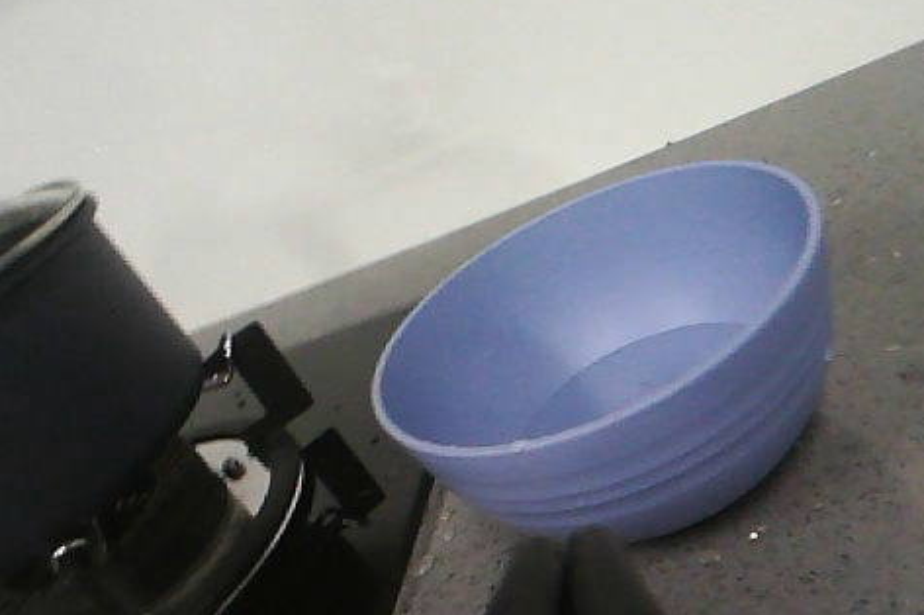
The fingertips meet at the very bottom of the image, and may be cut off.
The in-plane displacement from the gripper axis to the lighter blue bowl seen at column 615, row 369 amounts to 0.8 inches right and 2.6 inches down.
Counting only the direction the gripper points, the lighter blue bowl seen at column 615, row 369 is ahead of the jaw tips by 9.3 inches.
